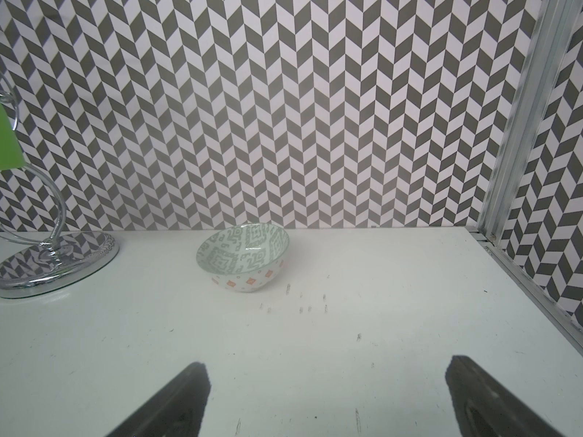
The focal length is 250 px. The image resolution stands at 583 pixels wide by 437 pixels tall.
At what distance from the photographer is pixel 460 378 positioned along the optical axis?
0.352 feet

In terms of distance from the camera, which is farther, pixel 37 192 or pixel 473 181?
pixel 37 192

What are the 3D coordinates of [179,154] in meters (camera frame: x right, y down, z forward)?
(-0.190, -0.101, 0.427)

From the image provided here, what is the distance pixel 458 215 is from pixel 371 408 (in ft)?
1.228

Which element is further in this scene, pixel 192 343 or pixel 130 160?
pixel 130 160

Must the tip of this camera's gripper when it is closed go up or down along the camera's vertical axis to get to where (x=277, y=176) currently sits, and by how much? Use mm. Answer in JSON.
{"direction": "up", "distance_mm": 121}

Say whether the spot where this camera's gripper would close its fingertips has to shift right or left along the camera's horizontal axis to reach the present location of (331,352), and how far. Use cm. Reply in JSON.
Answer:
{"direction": "right", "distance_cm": 3.1}

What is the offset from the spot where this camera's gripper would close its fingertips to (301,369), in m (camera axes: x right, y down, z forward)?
(0.001, 0.080, 0.136)

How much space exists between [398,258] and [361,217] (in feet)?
0.356

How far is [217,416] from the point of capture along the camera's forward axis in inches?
7.78

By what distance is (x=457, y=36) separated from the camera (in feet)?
1.096

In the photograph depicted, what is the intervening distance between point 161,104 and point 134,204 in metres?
0.181

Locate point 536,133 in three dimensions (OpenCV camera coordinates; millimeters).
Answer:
(357, -116, 343)

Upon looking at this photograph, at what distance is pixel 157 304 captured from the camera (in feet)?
1.007

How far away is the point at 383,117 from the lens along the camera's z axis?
38.0 centimetres

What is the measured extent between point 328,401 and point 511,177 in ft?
1.387

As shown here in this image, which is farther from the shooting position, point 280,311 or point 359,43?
point 359,43

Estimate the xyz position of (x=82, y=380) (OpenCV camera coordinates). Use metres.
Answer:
(-0.193, 0.140, 0.232)

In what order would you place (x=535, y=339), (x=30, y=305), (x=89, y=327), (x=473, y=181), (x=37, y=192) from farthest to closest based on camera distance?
1. (x=37, y=192)
2. (x=473, y=181)
3. (x=30, y=305)
4. (x=89, y=327)
5. (x=535, y=339)

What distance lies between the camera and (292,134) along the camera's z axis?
15.70 inches

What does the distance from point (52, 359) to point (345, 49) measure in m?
0.487

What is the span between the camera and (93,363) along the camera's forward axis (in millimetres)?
246

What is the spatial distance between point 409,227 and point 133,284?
45.9 centimetres

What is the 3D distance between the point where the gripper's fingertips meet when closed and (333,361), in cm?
16.4

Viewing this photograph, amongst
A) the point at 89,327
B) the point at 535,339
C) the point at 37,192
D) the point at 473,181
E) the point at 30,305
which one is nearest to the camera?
the point at 535,339

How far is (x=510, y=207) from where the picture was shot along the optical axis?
1.293ft

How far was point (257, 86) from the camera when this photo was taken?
1.230ft
